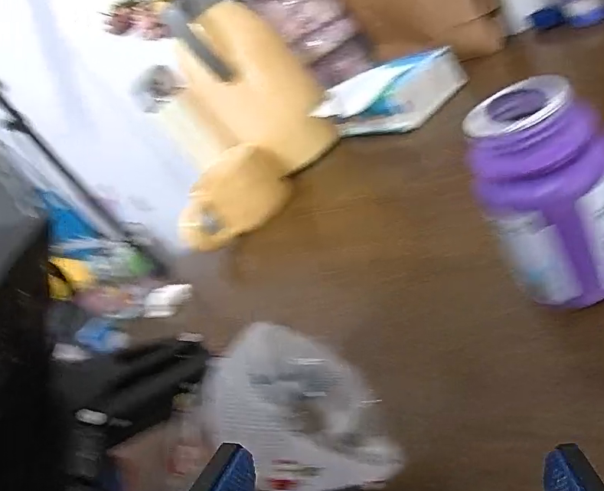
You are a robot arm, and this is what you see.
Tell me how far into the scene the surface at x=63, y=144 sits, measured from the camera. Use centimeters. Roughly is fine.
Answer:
169 cm
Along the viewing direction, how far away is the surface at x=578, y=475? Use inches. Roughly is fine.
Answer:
3 in
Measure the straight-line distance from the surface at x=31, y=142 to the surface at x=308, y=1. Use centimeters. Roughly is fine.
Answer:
70 cm
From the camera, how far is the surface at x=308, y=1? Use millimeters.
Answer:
631 mm
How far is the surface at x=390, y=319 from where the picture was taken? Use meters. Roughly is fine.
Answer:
0.29 m
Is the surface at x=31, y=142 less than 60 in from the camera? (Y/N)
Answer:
Y
